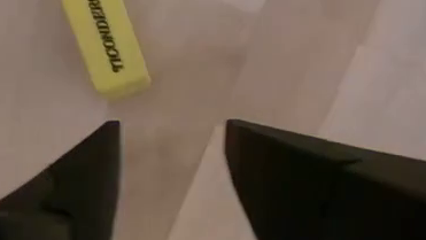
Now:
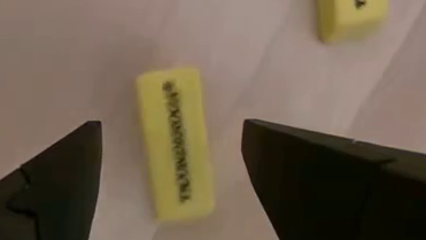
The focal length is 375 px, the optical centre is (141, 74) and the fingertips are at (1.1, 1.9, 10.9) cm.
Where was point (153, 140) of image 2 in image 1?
[75, 20]
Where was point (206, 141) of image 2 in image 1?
[126, 14]
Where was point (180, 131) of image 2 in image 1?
[100, 6]
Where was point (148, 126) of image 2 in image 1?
[68, 9]
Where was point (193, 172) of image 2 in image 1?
[120, 43]
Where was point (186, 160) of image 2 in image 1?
[111, 32]
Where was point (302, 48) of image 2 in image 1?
out of view
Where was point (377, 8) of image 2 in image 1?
out of view
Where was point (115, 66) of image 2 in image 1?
out of view
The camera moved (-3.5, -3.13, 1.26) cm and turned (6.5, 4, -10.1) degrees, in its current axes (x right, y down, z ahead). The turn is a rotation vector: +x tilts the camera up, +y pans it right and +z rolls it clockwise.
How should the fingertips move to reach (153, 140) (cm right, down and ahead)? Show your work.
Match in image 1: (75, 20)
Lens distortion: small
Without the rotation = (75, 20) rotated by (-6.5, -4, 10.1) degrees = (56, 49)
Disparity in x = 56 - 153 = -97 px
Pixels from centre = 56 - 141 = -85 px
Depth = (focal length * move right - pixels from centre * move ahead) / disparity = (375 * (-3.5) - (-85) * 1.26) / (-97) = (-1312.5 - (-107.1)) / (-97) = -1205.4 / (-97) = 12.4 cm
Right of the camera = (x - centre x) * depth / focal length = (153 - 141) * 12.4 / 375 = 0.4 cm
Down from the camera = (y - centre y) * depth / focal length = (140 - 74) * 12.4 / 375 = 2.2 cm
Offset = (right, down, depth) - fingertips = (0.4, 2.2, 12.4) - (1.1, 1.9, 10.9) = (-0.7, 0.3, 1.5) cm
Between the fingers? maybe
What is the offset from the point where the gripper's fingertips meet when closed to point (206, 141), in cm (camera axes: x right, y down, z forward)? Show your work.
Match in image 1: (126, 14)
Lens distortion: small
Without the rotation = (126, 14) rotated by (-6.5, -4, 10.1) degrees = (107, 53)
Disparity in x = 107 - 206 = -99 px
Pixels from centre = 107 - 141 = -34 px
Depth = (focal length * move right - pixels from centre * move ahead) / disparity = (375 * (-3.5) - (-34) * 1.26) / (-99) = (-1312.5 - (-42.84)) / (-99) = -1269.66 / (-99) = 12.8 cm
Right of the camera = (x - centre x) * depth / focal length = (206 - 141) * 12.8 / 375 = 2.2 cm
Down from the camera = (y - centre y) * depth / focal length = (141 - 74) * 12.8 / 375 = 2.3 cm
Offset = (right, down, depth) - fingertips = (2.2, 2.3, 12.8) - (1.1, 1.9, 10.9) = (1.1, 0.4, 1.9) cm
Between the fingers? no
